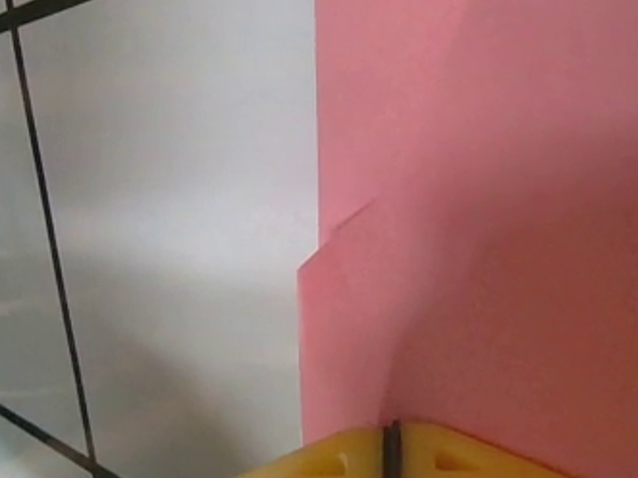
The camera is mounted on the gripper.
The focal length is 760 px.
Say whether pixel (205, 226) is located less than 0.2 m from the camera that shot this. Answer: yes
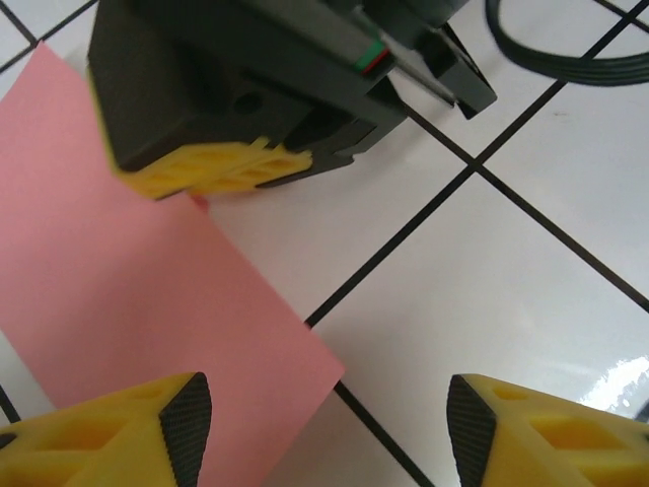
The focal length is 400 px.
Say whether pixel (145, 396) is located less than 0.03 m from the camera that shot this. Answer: no
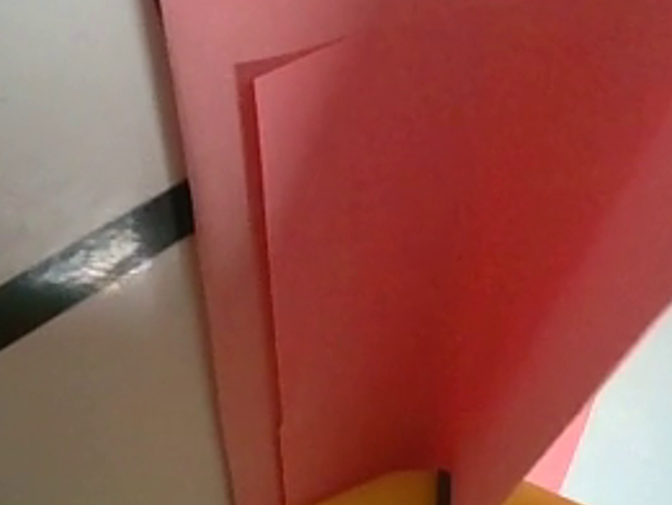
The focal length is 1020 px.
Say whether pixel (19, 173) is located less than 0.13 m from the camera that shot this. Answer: yes
